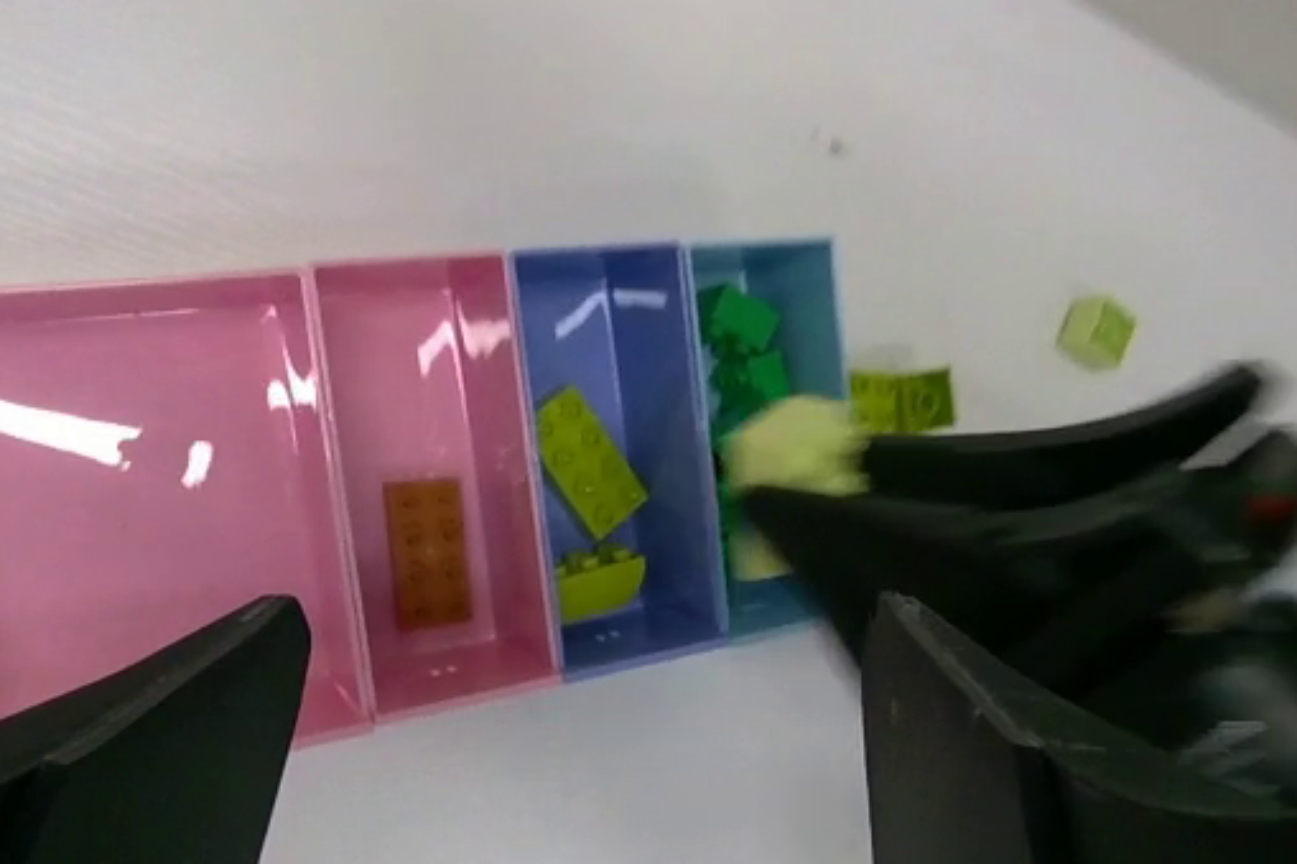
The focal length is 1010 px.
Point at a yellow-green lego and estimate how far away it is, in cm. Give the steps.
Pixel: (589, 470)
Opposite edges: (545, 404), (623, 520)
Apparent size = √((623 − 545)² + (520 − 404)²) = 140 px
True size ≈ 6.3 cm
Depth = focal length × true size / apparent size = 1010 × 6.3 / 140 = 45.5 cm
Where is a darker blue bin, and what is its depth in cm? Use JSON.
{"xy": [605, 312], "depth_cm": 46.4}
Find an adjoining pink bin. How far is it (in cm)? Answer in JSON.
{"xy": [80, 470], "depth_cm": 38.2}
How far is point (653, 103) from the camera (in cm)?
47.2
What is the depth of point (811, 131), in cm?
50.8
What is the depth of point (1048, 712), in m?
0.099
